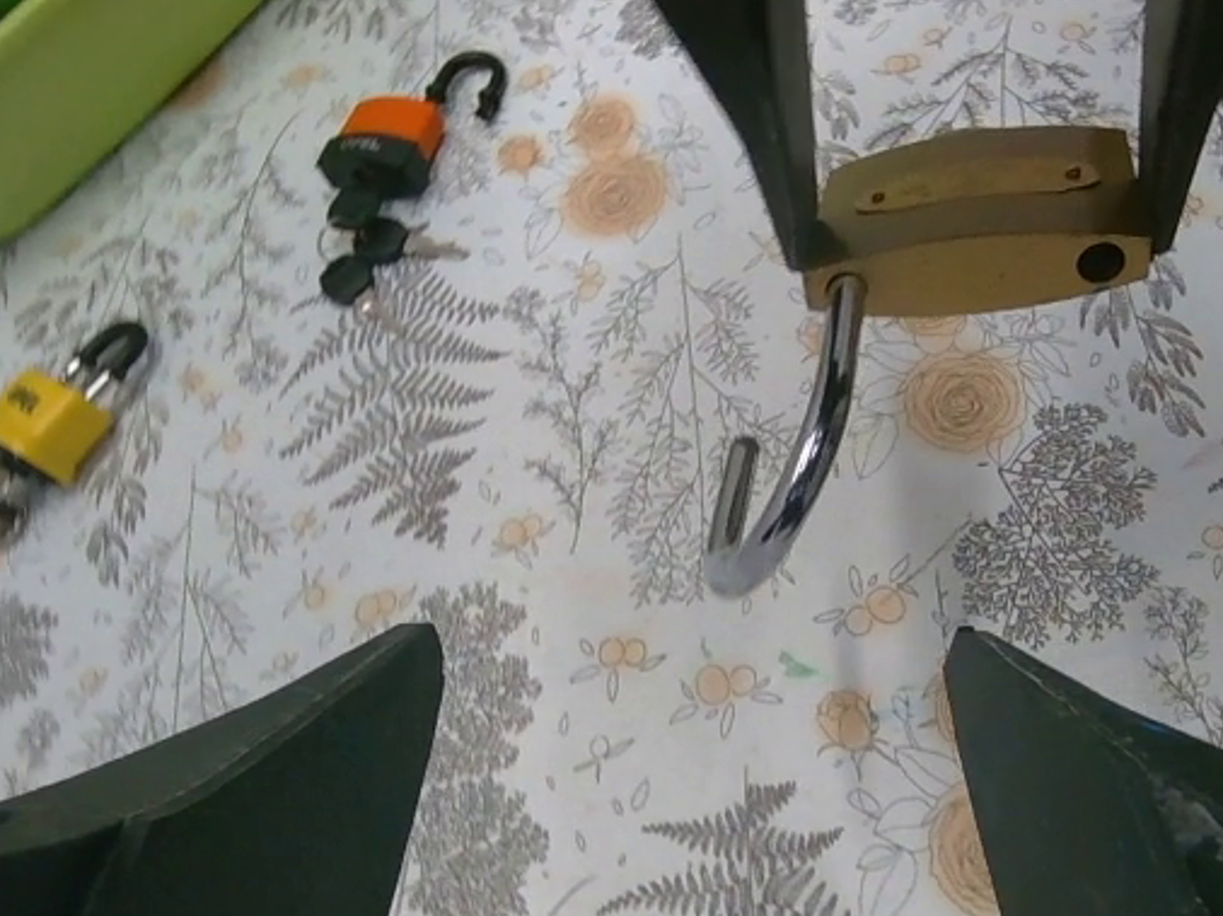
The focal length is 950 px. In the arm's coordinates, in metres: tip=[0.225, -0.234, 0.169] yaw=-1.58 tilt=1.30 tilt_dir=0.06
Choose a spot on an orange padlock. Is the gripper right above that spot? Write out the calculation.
Orange padlock: at (380, 155)
Going straight down, the gripper lands at: (815, 794)
Gap right in the image ≈ -0.170 m
Gap up in the image ≈ 0.264 m
Image right, in the arm's axes = (cos(yaw), sin(yaw)) = (cos(-1.58), sin(-1.58)) = (-0.009, -1.000)
Image up, in the arm's axes = (-sin(yaw), cos(yaw)) = (1.000, -0.009)
Move = gap right × image right + gap up × image up = -0.170 × (-0.009, -1.000) + 0.264 × (1.000, -0.009) = (0.266, 0.168) m
Goal = tip + move = (0.225, -0.234) + (0.266, 0.168) = (0.491, -0.066) m
Length of the move = √(0.266² + 0.168²) = 0.315 m
Lined up (within 0.02 m)? 0.315 ≥ 0.02, so no
